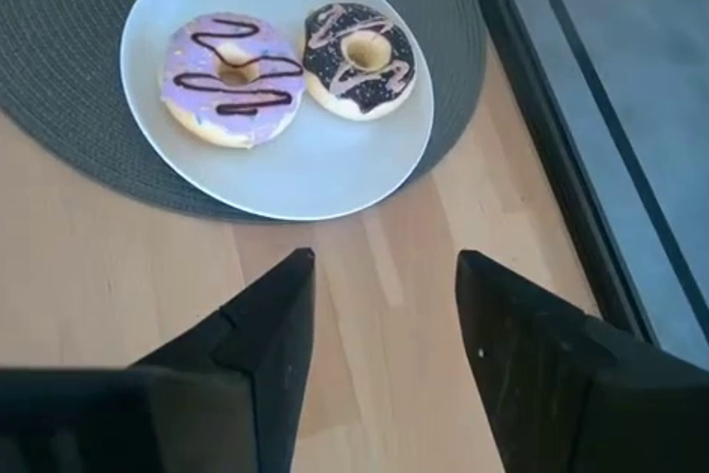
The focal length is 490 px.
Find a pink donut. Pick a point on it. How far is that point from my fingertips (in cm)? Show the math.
Where the fingertips would meet: pixel (394, 285), depth ≈ 10.9 cm
Pink donut: pixel (234, 113), depth ≈ 27.2 cm
Forward = object depth - fingertip depth = 27.2 - 10.9 = 16.3 cm
Right of the fingertips ≈ -7.3 cm
Down from the fingertips ≈ -6.7 cm
Total distance = sqrt(forward^2 + right^2 + down^2) = sqrt(16.3^2 + (-7.3)^2 + (-6.7)^2) = 19.1 cm
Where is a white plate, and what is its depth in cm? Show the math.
Location: (331, 166)
Opposite edges: (131, 9), (421, 154)
Span in the image = sqrt((421 - 131)^2 + (154 - 9)^2) = 324 px
Physical span ≈ 19.5 cm
Distance = focal length * physical span / span in the image = 490 * 19.5 / 324 = 29.5 cm
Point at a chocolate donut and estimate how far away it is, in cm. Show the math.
Location: (359, 50)
Opposite edges: (303, 61), (414, 61)
Span in the image = 414 - 303 = 111 px
Physical span ≈ 7.5 cm
Distance = focal length * physical span / span in the image = 490 * 7.5 / 111 = 33.1 cm
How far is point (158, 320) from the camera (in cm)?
25.4
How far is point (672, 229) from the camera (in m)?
1.70
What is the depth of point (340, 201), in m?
0.29
